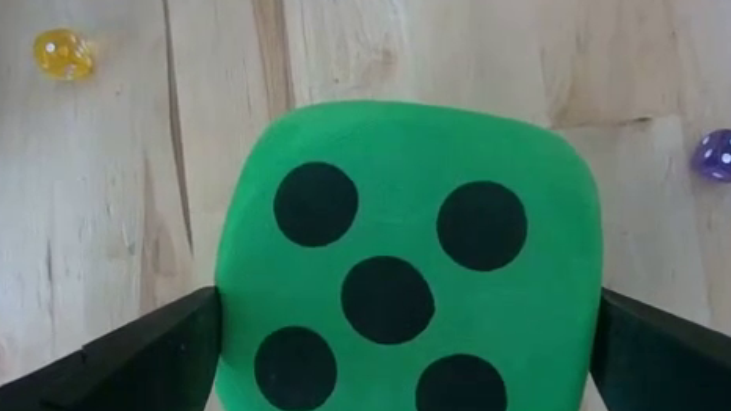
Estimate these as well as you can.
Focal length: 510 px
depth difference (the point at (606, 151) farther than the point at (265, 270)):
73 millimetres
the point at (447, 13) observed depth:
181 millimetres
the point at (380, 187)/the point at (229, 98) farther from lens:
the point at (229, 98)
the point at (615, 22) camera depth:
176 millimetres
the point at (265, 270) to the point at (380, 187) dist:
28 millimetres
